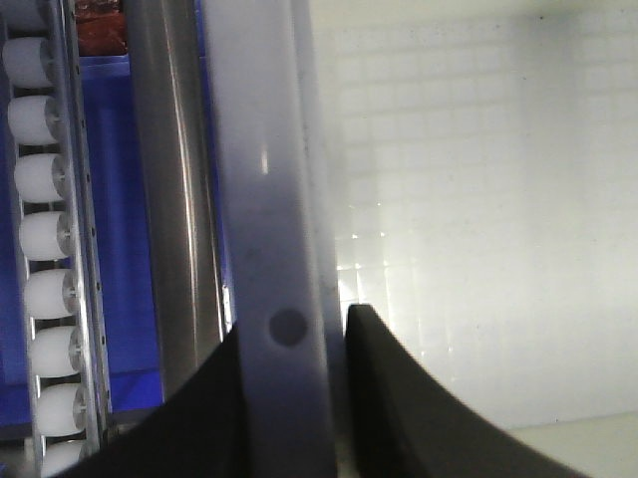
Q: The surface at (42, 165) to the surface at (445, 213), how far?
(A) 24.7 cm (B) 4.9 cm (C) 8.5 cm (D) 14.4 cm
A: (A) 24.7 cm
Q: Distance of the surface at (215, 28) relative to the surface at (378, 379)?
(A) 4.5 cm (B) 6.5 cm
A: (B) 6.5 cm
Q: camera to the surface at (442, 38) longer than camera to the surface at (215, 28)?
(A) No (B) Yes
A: (B) Yes
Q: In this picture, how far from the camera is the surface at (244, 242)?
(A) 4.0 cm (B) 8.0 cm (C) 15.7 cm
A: (B) 8.0 cm
